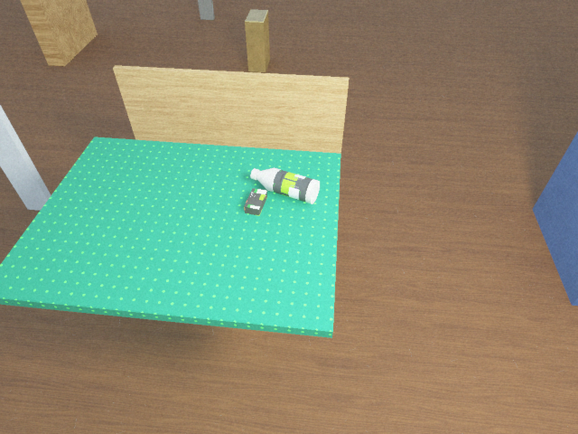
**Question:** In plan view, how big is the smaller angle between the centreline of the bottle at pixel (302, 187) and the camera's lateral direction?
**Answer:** ~25 deg

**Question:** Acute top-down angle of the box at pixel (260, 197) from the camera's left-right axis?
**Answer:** ~76 deg

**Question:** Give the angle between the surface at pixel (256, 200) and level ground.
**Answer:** ~1 deg

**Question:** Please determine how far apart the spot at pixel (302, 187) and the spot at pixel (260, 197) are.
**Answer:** ~116 mm

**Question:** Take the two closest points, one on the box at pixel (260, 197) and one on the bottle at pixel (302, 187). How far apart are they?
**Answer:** ~9 mm

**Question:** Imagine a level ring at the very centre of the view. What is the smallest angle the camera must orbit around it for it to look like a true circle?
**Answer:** ~44 deg

